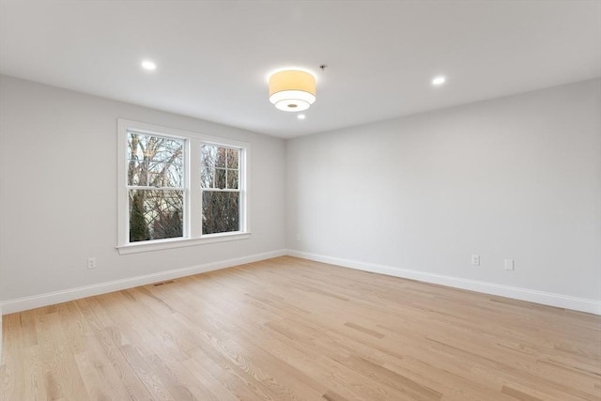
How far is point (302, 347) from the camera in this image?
2207mm

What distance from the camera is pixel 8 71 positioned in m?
2.75

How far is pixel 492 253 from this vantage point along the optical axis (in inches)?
137

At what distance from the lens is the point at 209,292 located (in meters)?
3.48

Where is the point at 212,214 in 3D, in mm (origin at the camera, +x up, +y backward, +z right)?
(-252, -4770, -1569)

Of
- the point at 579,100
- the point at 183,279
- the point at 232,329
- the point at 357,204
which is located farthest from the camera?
the point at 357,204

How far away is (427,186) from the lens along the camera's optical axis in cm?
402

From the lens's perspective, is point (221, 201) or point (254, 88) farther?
point (221, 201)

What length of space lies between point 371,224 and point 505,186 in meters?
1.93

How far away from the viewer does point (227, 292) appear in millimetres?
3484

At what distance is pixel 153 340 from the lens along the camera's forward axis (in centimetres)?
228

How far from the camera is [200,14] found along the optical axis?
1.92 metres

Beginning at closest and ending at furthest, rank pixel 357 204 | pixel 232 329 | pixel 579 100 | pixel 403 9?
pixel 403 9
pixel 232 329
pixel 579 100
pixel 357 204

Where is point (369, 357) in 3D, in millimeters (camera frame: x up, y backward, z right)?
(-1207, -2055, 531)

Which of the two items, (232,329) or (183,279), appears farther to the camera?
(183,279)

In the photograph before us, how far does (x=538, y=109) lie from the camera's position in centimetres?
320

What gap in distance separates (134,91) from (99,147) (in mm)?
880

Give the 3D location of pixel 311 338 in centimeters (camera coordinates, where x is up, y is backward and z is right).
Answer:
(-121, -234, 9)

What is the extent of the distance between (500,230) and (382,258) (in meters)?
1.68

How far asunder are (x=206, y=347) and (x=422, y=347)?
1.77m

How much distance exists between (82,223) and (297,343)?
300 cm

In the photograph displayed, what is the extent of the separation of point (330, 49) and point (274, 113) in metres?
1.83

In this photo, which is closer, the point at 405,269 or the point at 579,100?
the point at 579,100
